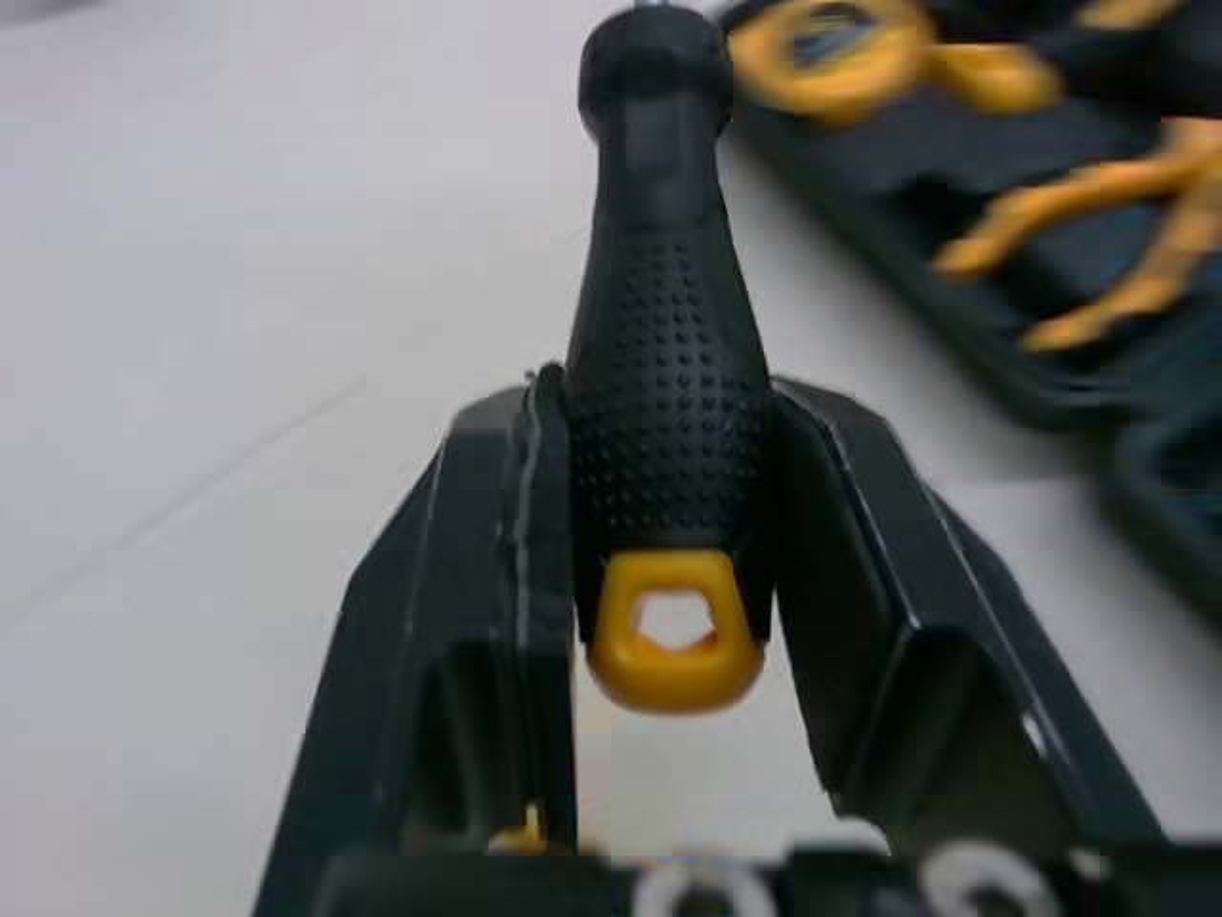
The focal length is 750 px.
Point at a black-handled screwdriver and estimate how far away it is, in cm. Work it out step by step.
Location: (667, 383)
Endpoints: (566, 365), (762, 352)
Apparent size = sqrt((762 - 566)**2 + (365 - 352)**2) = 196 px
Actual size ~ 2.2 cm
Distance from the camera = focal length * actual size / apparent size = 750 * 2.2 / 196 = 8.4 cm
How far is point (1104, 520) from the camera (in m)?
0.20
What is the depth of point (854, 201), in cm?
25.5
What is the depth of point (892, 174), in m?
0.25
